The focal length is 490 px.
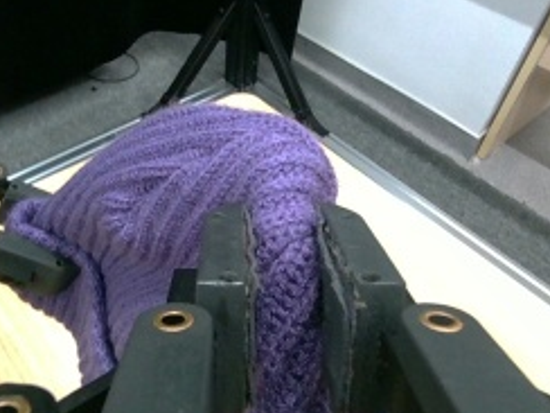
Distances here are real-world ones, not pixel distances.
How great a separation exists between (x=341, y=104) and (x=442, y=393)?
163.4cm

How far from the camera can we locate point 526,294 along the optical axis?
17.81 inches

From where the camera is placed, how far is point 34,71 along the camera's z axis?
142.2 cm

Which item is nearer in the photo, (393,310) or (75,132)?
(393,310)

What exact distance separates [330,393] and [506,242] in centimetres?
134.3

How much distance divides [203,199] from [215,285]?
61mm

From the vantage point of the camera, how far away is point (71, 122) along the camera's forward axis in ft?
4.84

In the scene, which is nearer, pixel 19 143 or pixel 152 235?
pixel 152 235

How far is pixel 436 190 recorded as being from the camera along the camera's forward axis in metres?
1.41

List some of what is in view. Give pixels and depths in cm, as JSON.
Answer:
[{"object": "crown knit", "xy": [285, 269], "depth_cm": 9.5}]

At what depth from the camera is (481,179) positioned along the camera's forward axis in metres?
1.45

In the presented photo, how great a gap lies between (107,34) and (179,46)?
34.0cm

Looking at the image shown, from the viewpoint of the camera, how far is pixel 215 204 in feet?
0.43

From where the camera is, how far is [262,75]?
174.4 cm

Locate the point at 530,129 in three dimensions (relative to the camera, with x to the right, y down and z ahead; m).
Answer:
(0.815, -0.245, 1.631)

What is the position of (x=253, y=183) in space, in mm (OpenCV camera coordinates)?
(-6, -6, 125)

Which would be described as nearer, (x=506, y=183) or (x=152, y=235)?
(x=152, y=235)

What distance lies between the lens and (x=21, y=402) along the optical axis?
54 mm
